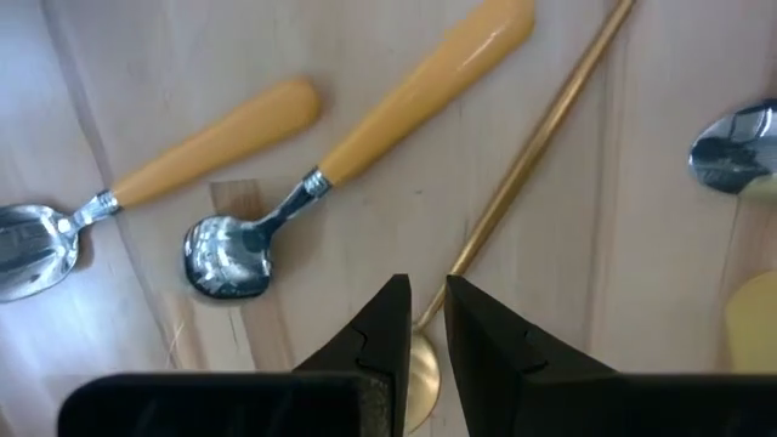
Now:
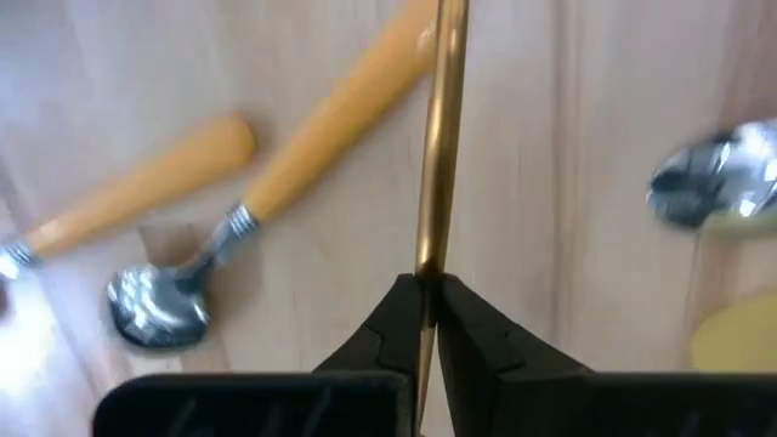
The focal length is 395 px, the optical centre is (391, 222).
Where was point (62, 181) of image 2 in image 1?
[145, 139]
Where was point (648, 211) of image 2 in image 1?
[689, 176]
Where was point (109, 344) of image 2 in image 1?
[179, 291]
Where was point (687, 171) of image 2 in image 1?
[730, 137]
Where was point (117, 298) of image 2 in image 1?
[190, 249]
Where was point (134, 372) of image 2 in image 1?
[196, 320]
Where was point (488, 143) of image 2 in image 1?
[536, 109]
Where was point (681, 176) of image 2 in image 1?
[723, 141]
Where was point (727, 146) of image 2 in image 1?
[770, 112]
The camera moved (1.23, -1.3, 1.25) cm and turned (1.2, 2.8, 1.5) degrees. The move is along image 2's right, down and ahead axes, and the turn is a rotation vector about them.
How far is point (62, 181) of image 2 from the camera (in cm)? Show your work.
In image 1: (145, 139)
Lens distortion: small
Corrected for the turn = (145, 139) rotated by (-1.2, -2.8, -1.5) degrees = (116, 152)
Disparity in x = 116 - 62 = 54 px
Pixels from centre = 116 - 391 = -275 px
Depth = (focal length × move right - pixels from centre × move ahead) / disparity = (395 × 1.23 - (-275) × 1.25) / 54 = (485.85 - (-343.75)) / 54 = 829.6 / 54 = 15.4 cm
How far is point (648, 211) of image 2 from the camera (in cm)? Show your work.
In image 1: (689, 176)
Lens distortion: small
Corrected for the turn = (689, 176) rotated by (-1.2, -2.8, -1.5) degrees = (658, 179)
Disparity in y = 179 - 211 = -32 px
Pixels from centre = 179 - 222 = -43 px
Depth = (focal length × move down - pixels from centre × move ahead) / disparity = (395 × (-1.3) - (-43) × 1.25) / (-32) = (-513.5 - (-53.75)) / (-32) = -459.75 / (-32) = 14.4 cm
